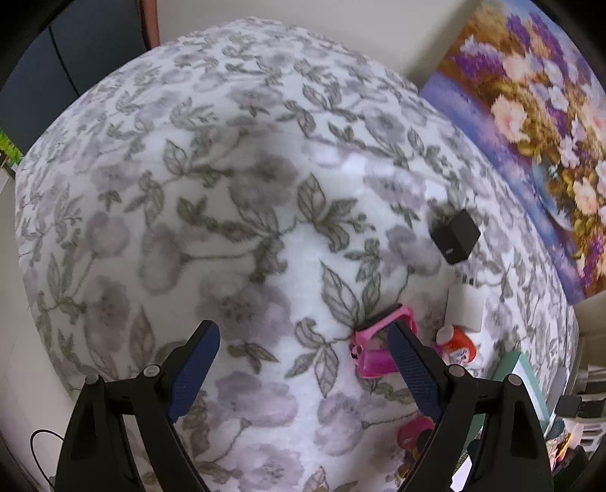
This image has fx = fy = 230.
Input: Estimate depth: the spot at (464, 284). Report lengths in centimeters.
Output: 18.3 centimeters
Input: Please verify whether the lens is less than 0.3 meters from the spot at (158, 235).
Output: yes
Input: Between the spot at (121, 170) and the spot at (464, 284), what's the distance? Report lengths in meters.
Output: 0.373 meters
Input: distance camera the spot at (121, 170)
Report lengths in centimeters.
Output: 18.4 centimeters
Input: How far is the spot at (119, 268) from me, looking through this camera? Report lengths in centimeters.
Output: 16.1 centimeters
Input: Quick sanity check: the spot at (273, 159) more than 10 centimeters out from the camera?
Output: yes
